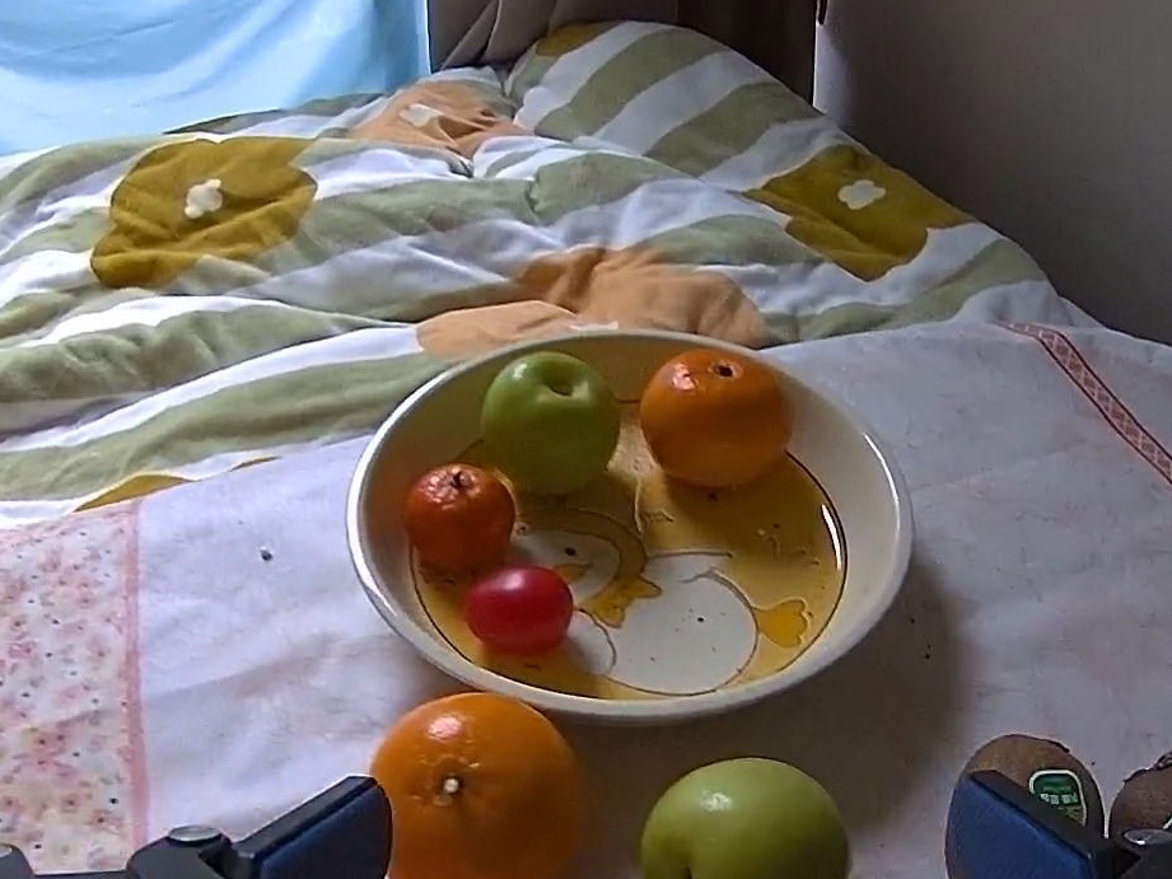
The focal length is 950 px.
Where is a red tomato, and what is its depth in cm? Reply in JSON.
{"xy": [516, 609], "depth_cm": 29.7}
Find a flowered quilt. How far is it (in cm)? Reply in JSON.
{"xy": [22, 340], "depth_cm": 73.9}
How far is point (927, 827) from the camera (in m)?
0.281
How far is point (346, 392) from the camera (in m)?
0.675
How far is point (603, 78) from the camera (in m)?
1.069
